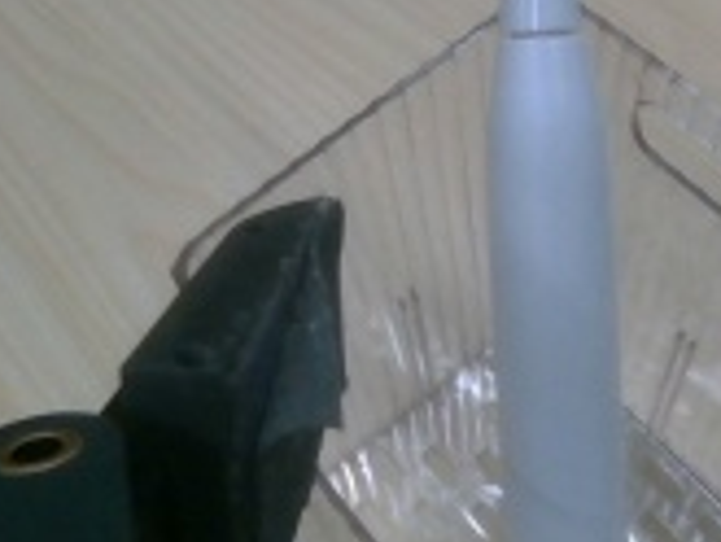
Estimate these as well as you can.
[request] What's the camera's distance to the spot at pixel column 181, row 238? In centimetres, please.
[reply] roughly 29.8 centimeters
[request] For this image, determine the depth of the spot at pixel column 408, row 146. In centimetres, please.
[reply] roughly 18.5 centimeters
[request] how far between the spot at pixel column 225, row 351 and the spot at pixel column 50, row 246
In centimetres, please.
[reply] roughly 24.4 centimeters
